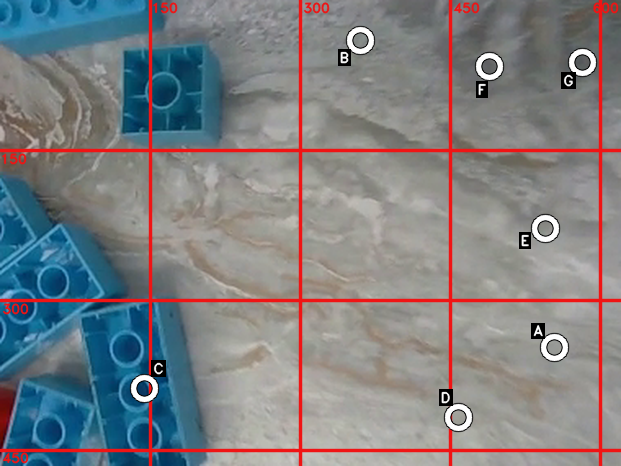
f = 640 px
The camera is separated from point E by 22.9 cm.
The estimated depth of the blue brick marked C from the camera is 22.9 cm.
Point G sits 23.2 cm from the camera.
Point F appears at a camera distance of 23.6 cm.
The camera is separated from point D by 22.7 cm.
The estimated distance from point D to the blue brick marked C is 11.4 cm.
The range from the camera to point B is 24.3 cm.
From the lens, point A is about 22.5 cm away.
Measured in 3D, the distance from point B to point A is 13.0 cm.
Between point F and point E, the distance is 6.0 cm.
